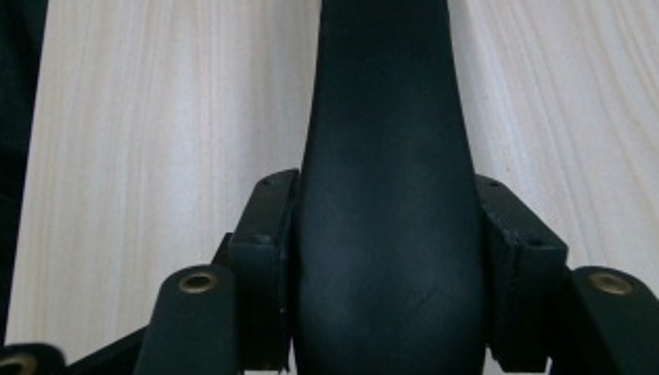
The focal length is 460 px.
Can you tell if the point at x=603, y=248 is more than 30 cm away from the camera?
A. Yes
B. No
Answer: B. No
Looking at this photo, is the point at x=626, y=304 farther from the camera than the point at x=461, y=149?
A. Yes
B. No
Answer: B. No
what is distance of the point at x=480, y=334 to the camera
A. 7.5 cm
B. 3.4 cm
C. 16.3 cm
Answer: A. 7.5 cm
